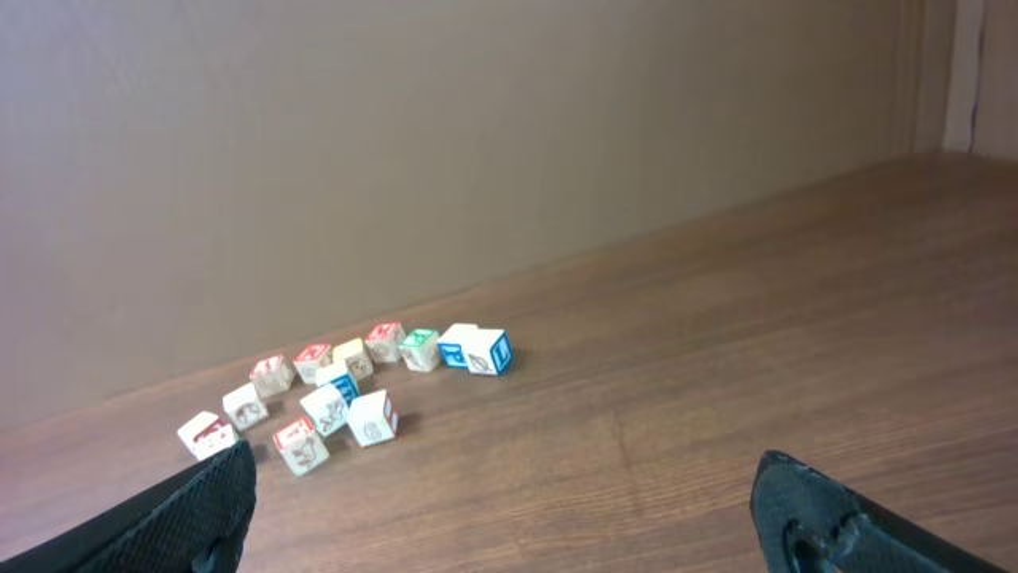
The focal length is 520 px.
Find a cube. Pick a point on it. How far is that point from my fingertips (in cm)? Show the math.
Where the fingertips would meet: at (503, 474), depth: about 9.5 cm
Cube: at (298, 440), depth: about 40.6 cm
Ahead = object depth - fingertip depth = 40.6 - 9.5 = 31.1 cm
Right of the fingertips: about -16.3 cm
Down from the fingertips: about 8.8 cm
Distance = sqrt(ahead^2 + right^2 + down^2) = sqrt(31.1^2 + (-16.3)^2 + 8.8^2) = 36.2 cm
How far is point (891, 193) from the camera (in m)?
0.538
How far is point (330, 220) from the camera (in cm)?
59.5
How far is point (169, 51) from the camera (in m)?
0.513
